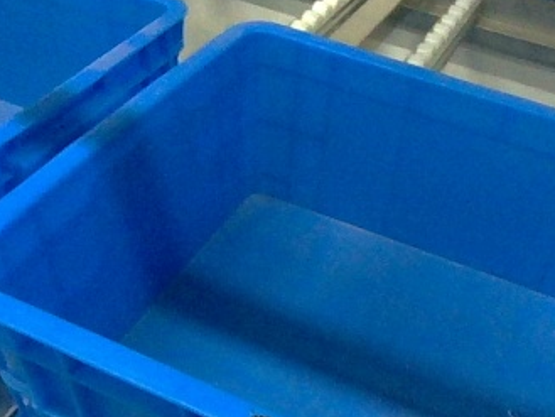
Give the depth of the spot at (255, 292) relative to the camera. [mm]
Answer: Around 540mm.
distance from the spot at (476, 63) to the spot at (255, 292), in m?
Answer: Around 0.734m.
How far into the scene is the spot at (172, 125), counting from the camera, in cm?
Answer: Around 47.1cm.
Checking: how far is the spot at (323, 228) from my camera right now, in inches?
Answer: Around 23.4in.
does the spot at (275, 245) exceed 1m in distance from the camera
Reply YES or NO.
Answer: NO.
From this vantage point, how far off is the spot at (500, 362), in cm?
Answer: Around 49.5cm.
